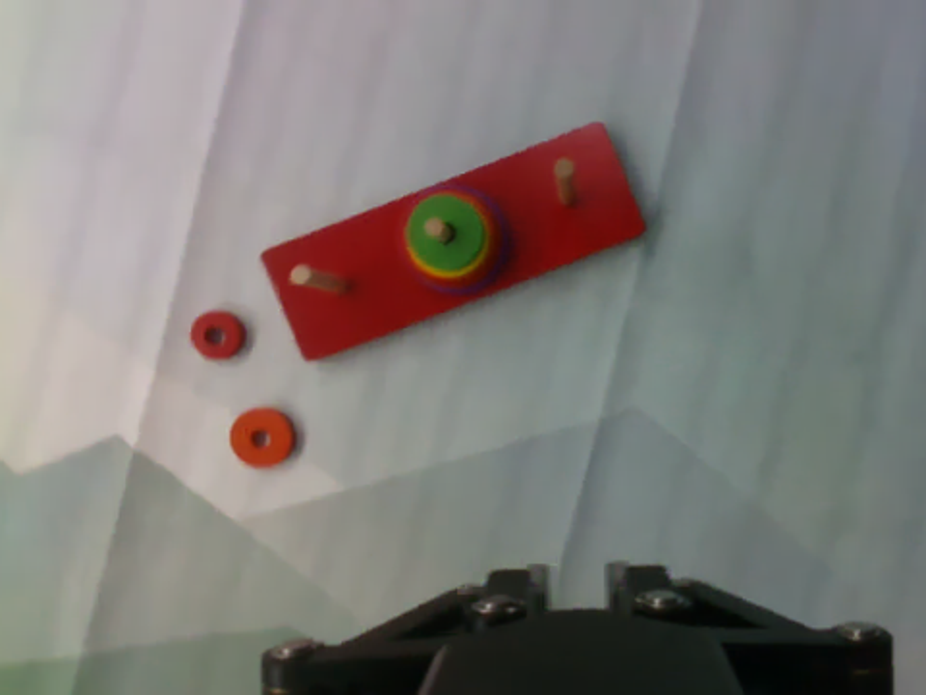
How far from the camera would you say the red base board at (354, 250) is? 41.9cm
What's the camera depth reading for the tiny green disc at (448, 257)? 38.9cm
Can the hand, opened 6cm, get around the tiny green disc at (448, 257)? yes
